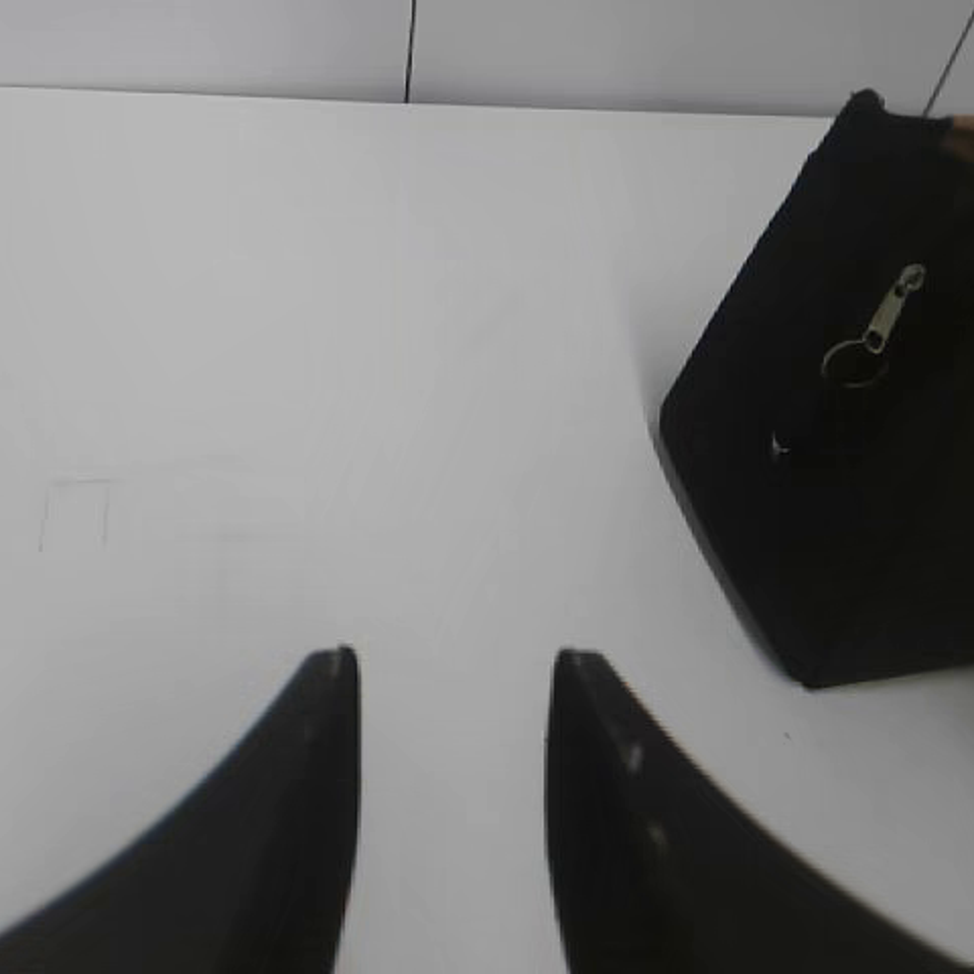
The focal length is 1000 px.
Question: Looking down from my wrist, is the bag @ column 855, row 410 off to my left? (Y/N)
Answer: N

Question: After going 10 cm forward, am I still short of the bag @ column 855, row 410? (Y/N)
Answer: Y

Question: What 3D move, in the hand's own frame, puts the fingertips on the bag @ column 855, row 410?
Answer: 15.4 cm right, then 4.5 cm down, then 26.0 cm forward

